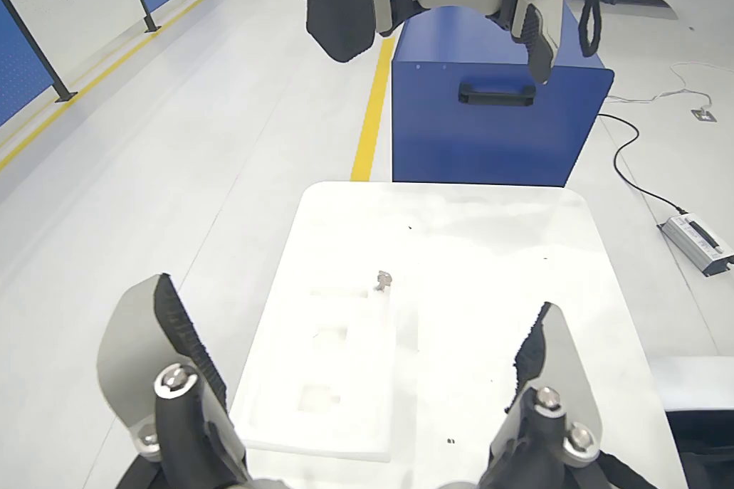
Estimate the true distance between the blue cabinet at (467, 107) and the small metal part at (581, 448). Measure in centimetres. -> 73.7 cm
